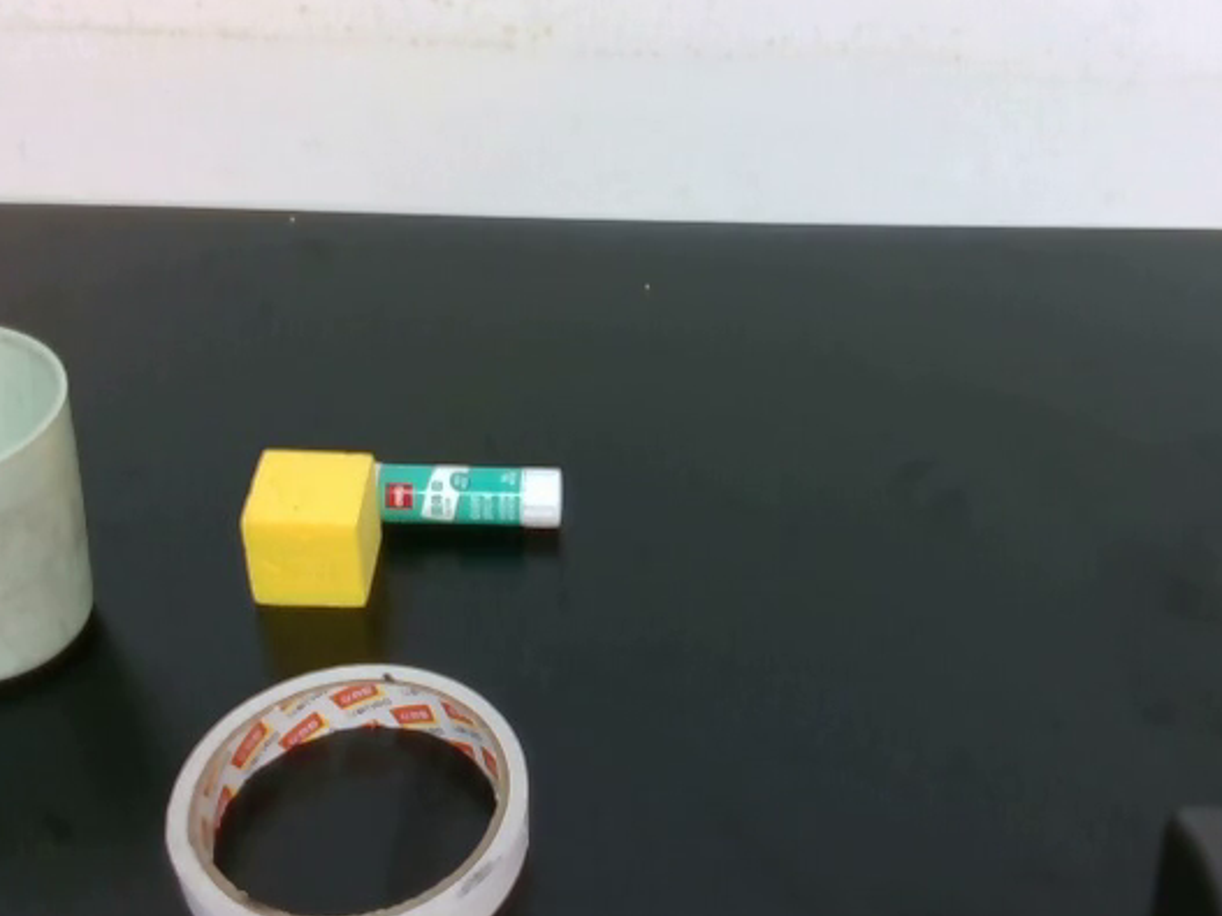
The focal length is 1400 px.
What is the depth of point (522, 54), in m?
0.630
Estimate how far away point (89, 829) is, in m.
0.382
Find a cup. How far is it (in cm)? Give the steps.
Pixel: (26, 569)
Edges: (27, 337), (27, 671)
Size in the image = 671 − 337 = 334 px
Real size ≈ 9.9 cm
Distance = focal length × real size / size in the image = 1400 × 9.9 / 334 = 41.5 cm
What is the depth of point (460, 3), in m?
0.615
